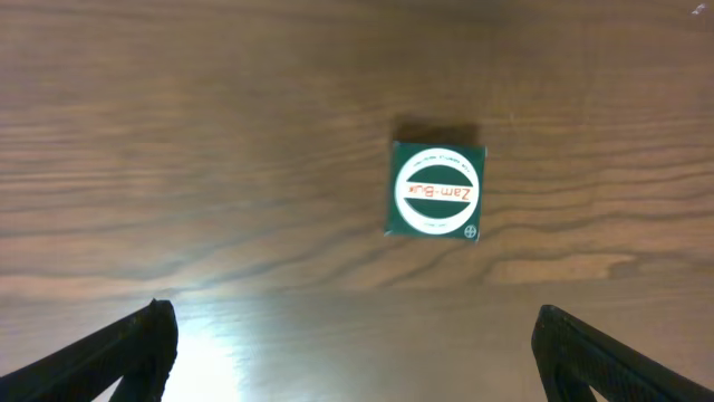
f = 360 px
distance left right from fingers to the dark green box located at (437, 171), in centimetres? right 5.3
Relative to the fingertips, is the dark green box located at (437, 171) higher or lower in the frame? higher
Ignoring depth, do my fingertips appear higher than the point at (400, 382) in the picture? yes
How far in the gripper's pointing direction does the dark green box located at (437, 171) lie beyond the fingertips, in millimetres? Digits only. 150
